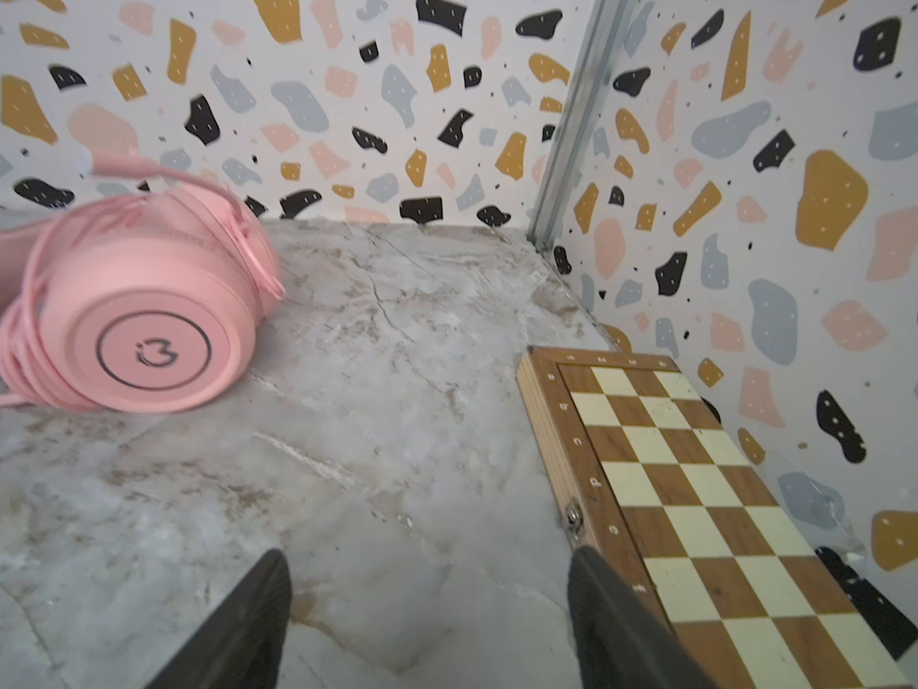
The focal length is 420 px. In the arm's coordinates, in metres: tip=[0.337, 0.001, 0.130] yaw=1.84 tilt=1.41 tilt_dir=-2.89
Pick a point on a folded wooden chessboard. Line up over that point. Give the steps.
Folded wooden chessboard: at (717, 510)
Spot straight below the gripper: below the image
Error right in the image ≈ 0.175 m
Error up in the image ≈ 0.085 m
Image right, in the arm's axes = (cos(yaw), sin(yaw)) = (cos(1.84), sin(1.84)) = (-0.266, 0.964)
Image up, in the arm's axes = (-sin(yaw), cos(yaw)) = (-0.964, -0.266)
Move = error right × image right + error up × image up = 0.175 × (-0.266, 0.964) + 0.085 × (-0.964, -0.266) = (-0.128, 0.146) m
Target = tip + move = (0.337, 0.001) + (-0.128, 0.146) = (0.209, 0.147) m
Length of the move = √((-0.128)² + 0.146²) = 0.194 m
Lined up to begin with (within 0.02 m)? 0.194 ≥ 0.02, so no
